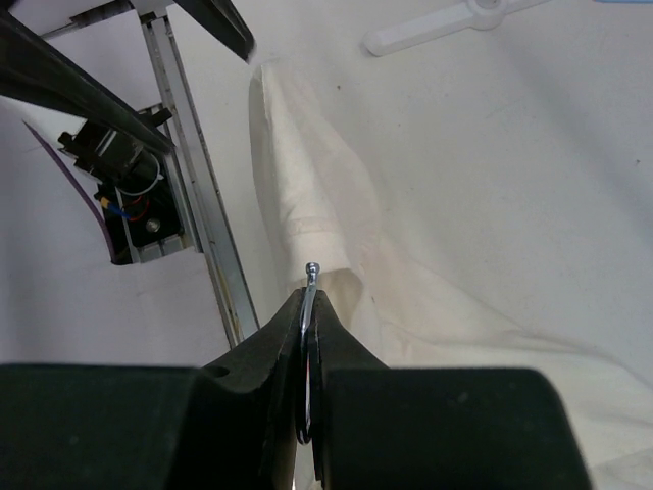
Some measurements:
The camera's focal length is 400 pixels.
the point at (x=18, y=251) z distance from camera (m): 0.556
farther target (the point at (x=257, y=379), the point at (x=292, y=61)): point at (x=292, y=61)
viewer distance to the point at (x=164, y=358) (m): 0.499
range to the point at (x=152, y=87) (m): 0.606
